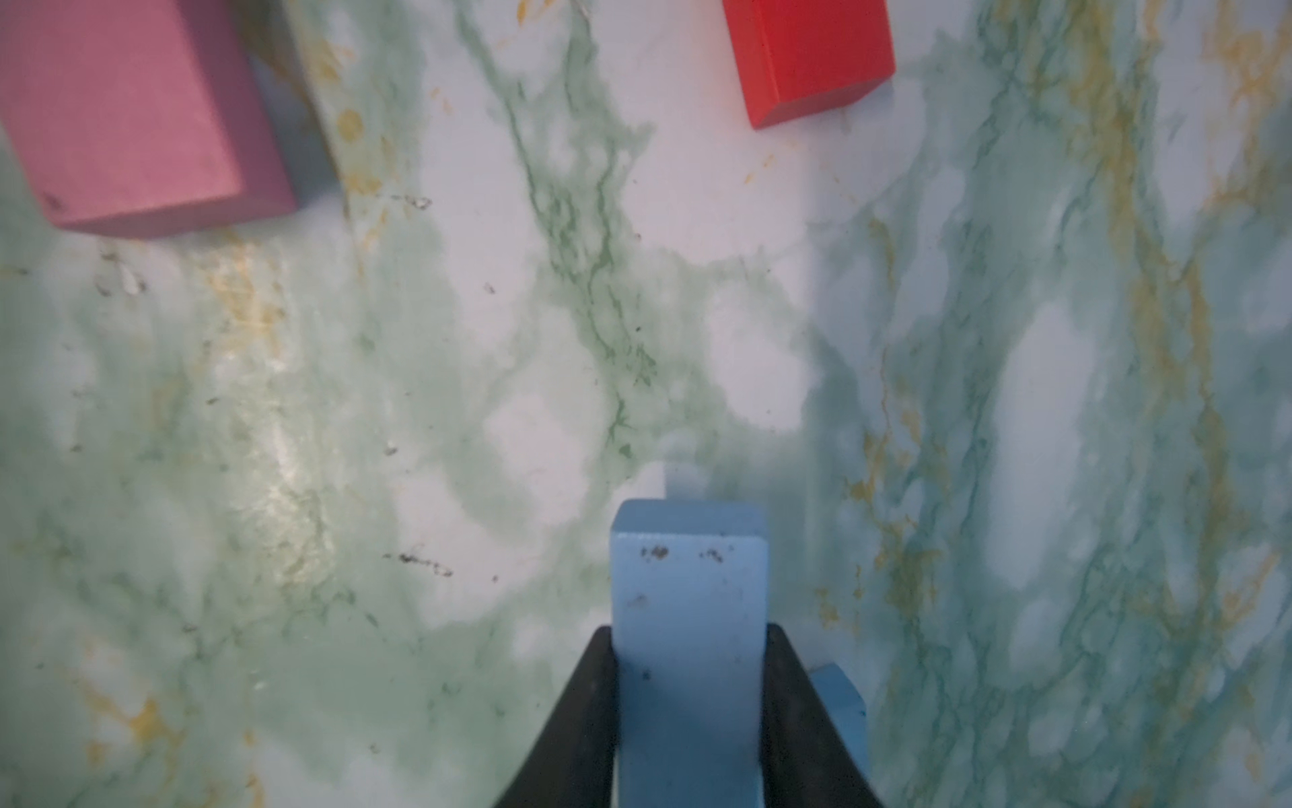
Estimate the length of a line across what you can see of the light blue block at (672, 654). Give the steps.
Actual span ≈ 2.5 cm
Edges: (616, 654), (763, 654)
Span in pixels = 763 - 616 = 147 px
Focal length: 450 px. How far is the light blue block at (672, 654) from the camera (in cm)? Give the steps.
Depth = focal length · actual span / span in pixels = 450 · 2.5 / 147 = 7.7 cm
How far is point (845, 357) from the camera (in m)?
0.123
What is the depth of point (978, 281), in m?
0.130
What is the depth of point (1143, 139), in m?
0.136
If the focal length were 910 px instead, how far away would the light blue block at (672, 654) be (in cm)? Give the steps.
Depth = focal length · actual span / span in pixels = 910 · 2.5 / 147 = 15.5 cm
